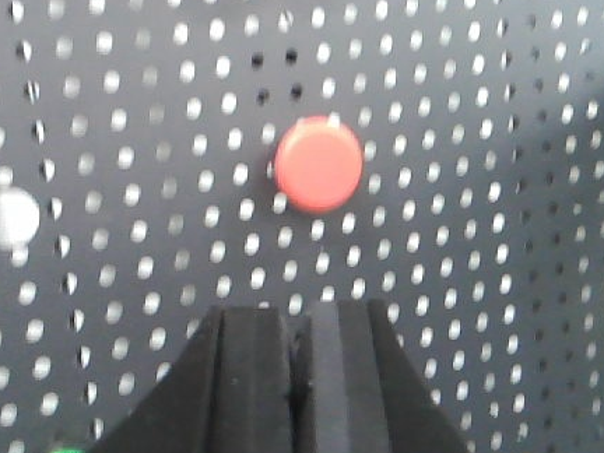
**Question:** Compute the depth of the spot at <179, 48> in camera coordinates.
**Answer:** 28.1 centimetres.

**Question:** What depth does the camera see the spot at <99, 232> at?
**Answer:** 28.1 centimetres.

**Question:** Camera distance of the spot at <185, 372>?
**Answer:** 9.2 centimetres.

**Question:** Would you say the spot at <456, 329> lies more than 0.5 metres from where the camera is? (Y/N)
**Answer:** N.

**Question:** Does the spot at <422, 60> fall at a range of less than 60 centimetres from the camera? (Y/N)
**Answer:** Y.

